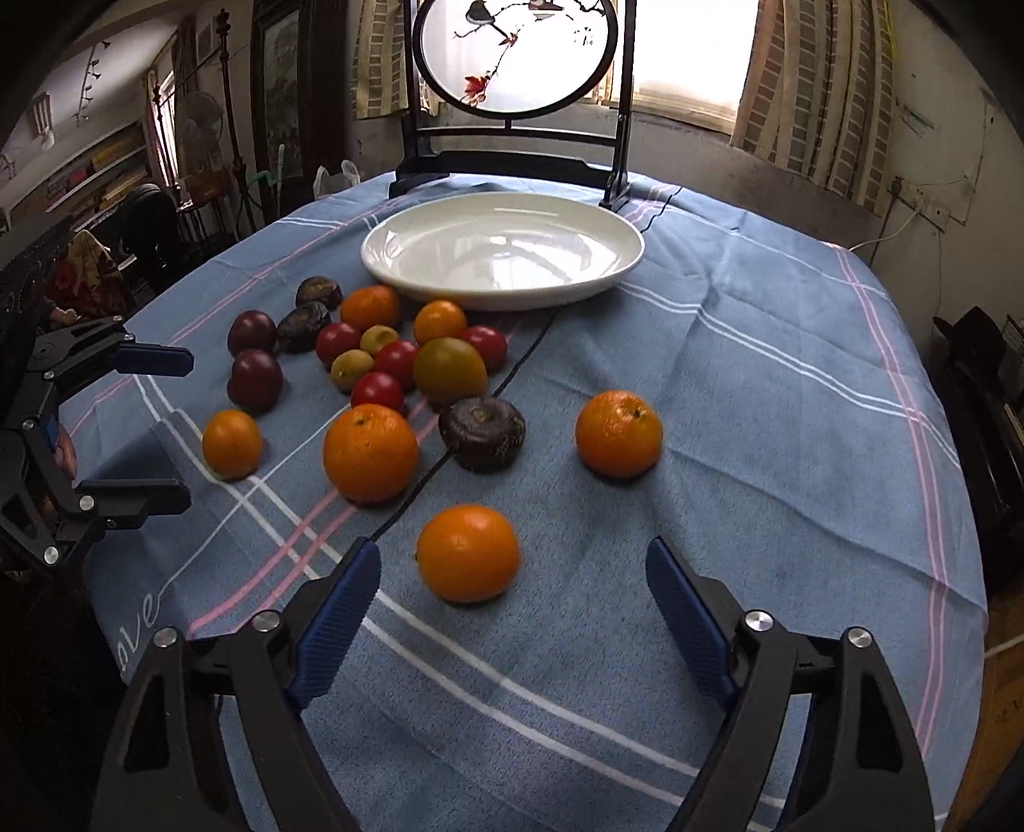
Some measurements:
Checking the orange against the glossy white plate, the one with less depth is the orange.
To grasp the orange, the gripper must open about 1.5 in.
Relative to the camera, the soft blue cloth sits at a depth of 9.3 in.
